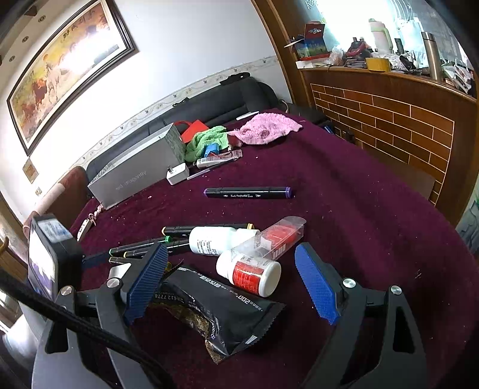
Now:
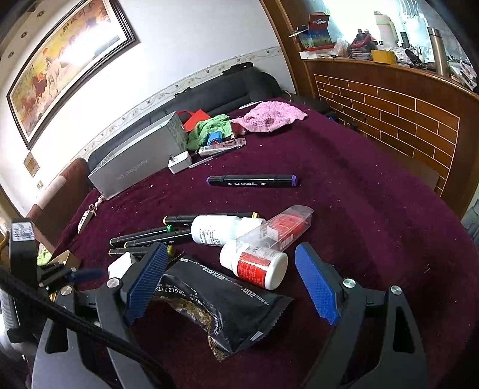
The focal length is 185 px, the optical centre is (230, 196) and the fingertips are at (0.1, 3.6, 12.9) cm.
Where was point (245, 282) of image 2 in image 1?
[240, 289]
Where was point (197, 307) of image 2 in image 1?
[194, 314]
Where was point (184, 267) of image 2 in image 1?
[182, 276]
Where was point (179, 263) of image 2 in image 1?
[177, 272]
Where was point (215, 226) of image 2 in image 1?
[212, 237]
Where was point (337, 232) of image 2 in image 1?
[329, 241]
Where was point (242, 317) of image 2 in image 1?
[237, 322]
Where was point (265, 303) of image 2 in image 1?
[259, 309]
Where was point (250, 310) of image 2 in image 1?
[245, 316]
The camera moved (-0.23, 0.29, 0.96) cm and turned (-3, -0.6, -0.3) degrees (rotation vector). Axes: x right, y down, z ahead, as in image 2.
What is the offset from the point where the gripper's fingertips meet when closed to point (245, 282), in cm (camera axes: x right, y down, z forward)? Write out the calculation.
Same point in image 1: (240, 289)
Lens distortion: small
Without the rotation = (240, 289) rotated by (3, 0.6, 0.3) degrees = (241, 277)
Shift in y = 277 - 282 = -5 px, too small to triangulate
Depth ≈ 14.3 cm
Right of the camera ≈ 1.3 cm
Down from the camera ≈ 7.2 cm
Offset = (right, down, depth) - fingertips = (1.3, 7.2, 14.3) - (0.1, 3.6, 12.9) = (1.2, 3.6, 1.4) cm
If I closed now, would that point be between the fingertips? no
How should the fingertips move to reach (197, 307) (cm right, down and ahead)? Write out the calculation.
Same point in image 1: (194, 314)
Lens distortion: too large to triangulate
Depth ≈ 14.3 cm
Right of the camera ≈ -3.0 cm
Down from the camera ≈ 10.0 cm
Offset = (right, down, depth) - fingertips = (-3.0, 10.0, 14.3) - (0.1, 3.6, 12.9) = (-3.1, 6.4, 1.4) cm
If I closed now, would that point be between the fingertips? no
